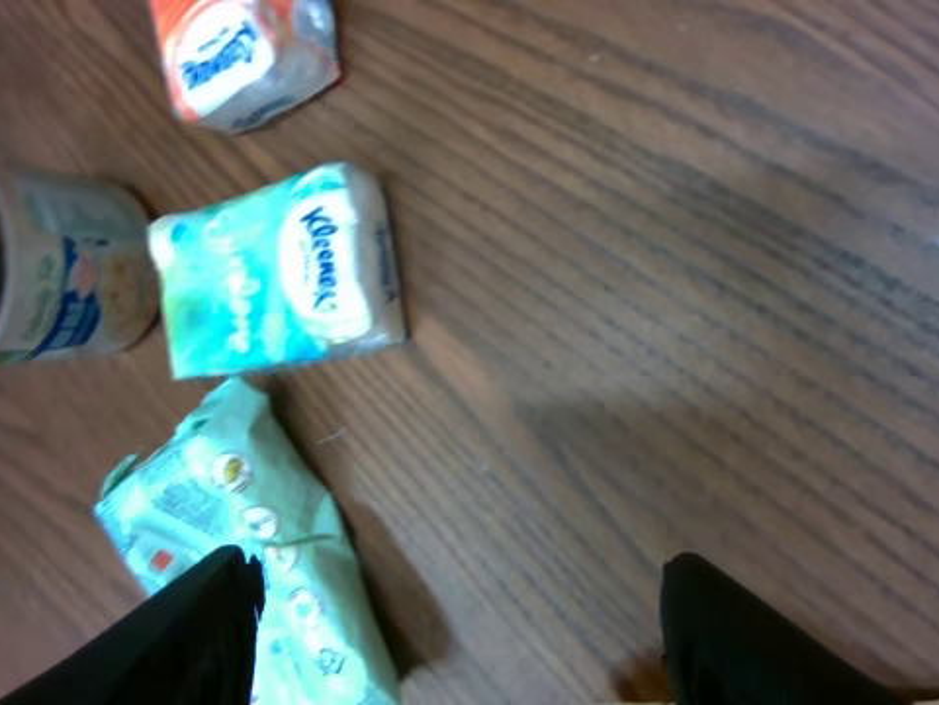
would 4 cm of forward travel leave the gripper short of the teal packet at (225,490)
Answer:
yes
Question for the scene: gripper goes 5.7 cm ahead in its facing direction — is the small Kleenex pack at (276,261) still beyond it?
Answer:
yes
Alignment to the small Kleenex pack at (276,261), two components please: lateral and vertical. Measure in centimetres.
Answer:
left 5.7 and up 1.9
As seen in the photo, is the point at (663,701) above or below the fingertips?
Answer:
below
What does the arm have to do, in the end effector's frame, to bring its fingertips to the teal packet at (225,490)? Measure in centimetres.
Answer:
left 7.5, down 4.7 and forward 8.4
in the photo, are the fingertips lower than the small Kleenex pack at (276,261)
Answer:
yes
